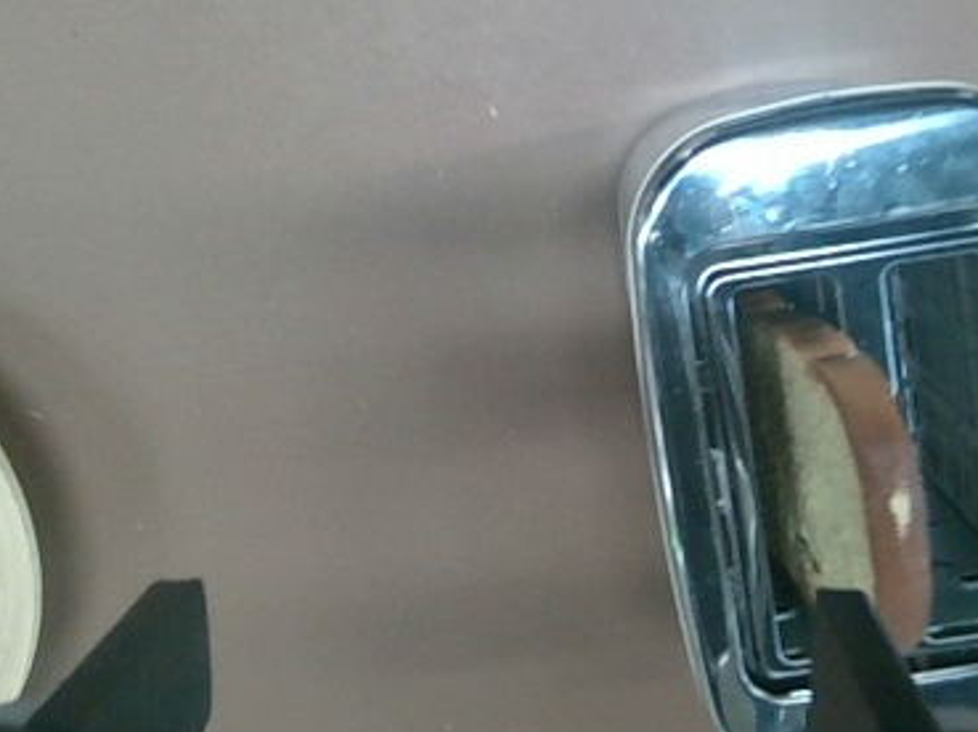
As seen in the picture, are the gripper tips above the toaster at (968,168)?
no

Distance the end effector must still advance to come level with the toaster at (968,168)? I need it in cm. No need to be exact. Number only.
18

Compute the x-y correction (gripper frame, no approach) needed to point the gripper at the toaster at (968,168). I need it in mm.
right 138 and up 62

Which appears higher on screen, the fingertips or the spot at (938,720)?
the fingertips

